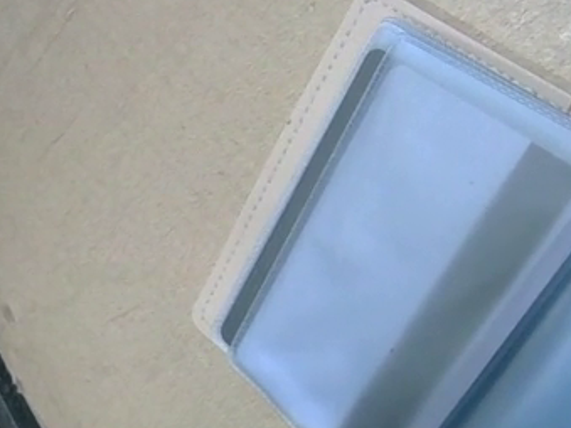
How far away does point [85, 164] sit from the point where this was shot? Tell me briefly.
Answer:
The distance between the lens and point [85, 164] is 25.7 centimetres.
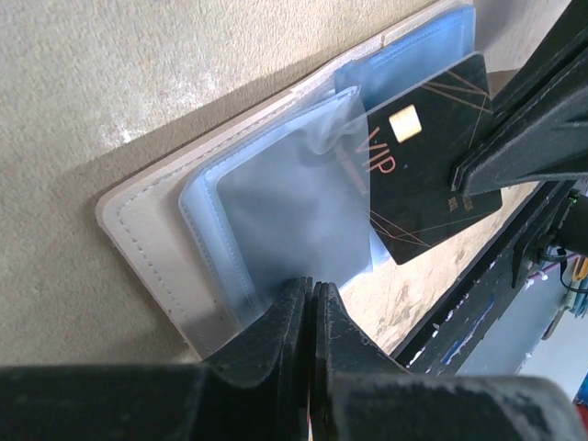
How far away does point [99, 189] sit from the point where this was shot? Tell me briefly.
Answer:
The distance between the lens and point [99, 189] is 9.5 centimetres.
